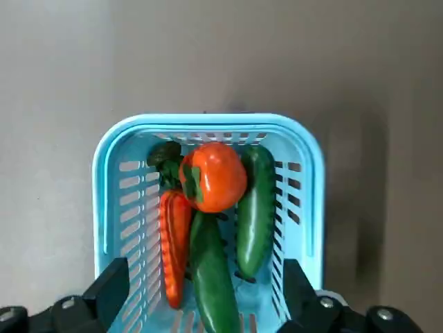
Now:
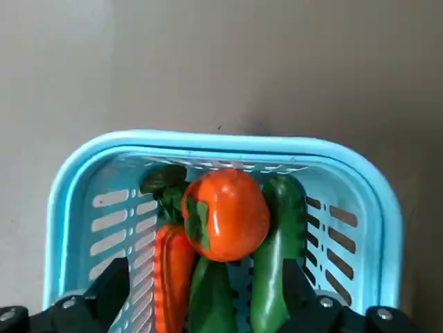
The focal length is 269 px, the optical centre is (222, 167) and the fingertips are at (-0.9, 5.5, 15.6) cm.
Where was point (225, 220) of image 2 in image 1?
[213, 180]
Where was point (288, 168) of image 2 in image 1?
[256, 137]
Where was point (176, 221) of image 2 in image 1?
[175, 187]
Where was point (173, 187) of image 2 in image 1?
[171, 160]
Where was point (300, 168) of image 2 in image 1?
[264, 137]
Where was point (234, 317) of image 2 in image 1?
[225, 260]
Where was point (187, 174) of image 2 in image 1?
[182, 150]
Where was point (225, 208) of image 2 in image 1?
[213, 171]
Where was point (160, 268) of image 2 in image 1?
[165, 222]
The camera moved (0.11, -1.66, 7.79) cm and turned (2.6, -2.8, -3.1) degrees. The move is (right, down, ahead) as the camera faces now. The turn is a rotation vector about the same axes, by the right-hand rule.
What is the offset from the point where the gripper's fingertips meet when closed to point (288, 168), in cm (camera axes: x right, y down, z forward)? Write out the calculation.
In image 1: (256, 137)
Lens distortion: small
Corrected for the turn = (256, 137) rotated by (-2.6, 2.8, 3.1) degrees = (271, 151)
Shift in x = 271 - 288 = -17 px
Pixels from centre = 271 - 222 = 49 px
Depth = (focal length · move right - pixels from centre · move ahead) / shift = (269 · 0.11 - 49 · 7.79) / (-17) = (29.59 - 381.71) / (-17) = -352.12 / (-17) = 20.7 cm
Right of the camera = (x - centre x) · depth / focal length = (288 - 222) · 20.7 / 269 = 5.1 cm
Down from the camera = (y - centre y) · depth / focal length = (168 - 167) · 20.7 / 269 = 0.1 cm
From the fingertips = (right, down, depth) - fingertips = (5.1, 0.1, 20.7) - (-0.9, 5.5, 15.6) = (6.0, -5.4, 5.1) cm
Would the fingertips close on that exact spot? no
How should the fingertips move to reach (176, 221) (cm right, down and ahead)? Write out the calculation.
In image 1: (175, 187)
Lens distortion: small
Corrected for the turn = (175, 187) rotated by (-2.6, 2.8, 3.1) degrees = (187, 197)
Shift in y = 197 - 221 = -24 px
Pixels from centre = 197 - 167 = 30 px
Depth = (focal length · move down - pixels from centre · move ahead) / shift = (269 · (-1.66) - 30 · 7.79) / (-24) = (-446.54 - 233.7) / (-24) = -680.24 / (-24) = 28.3 cm
Right of the camera = (x - centre x) · depth / focal length = (176 - 222) · 28.3 / 269 = -4.8 cm
Down from the camera = (y - centre y) · depth / focal length = (221 - 167) · 28.3 / 269 = 5.7 cm
From the fingertips = (right, down, depth) - fingertips = (-4.8, 5.7, 28.3) - (-0.9, 5.5, 15.6) = (-3.9, 0.2, 12.7) cm
Would the fingertips close on that exact spot? no
